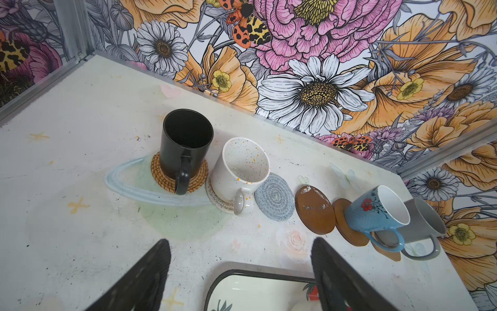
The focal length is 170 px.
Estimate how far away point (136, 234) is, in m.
0.26
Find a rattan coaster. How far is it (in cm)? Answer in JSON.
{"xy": [166, 183], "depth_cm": 31.7}
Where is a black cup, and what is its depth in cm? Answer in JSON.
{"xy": [187, 128], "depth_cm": 32.7}
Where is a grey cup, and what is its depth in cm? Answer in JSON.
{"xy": [425, 227], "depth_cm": 37.7}
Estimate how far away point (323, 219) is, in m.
0.41
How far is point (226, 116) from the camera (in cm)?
49.8
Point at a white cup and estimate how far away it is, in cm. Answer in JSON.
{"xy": [251, 158], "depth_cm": 34.9}
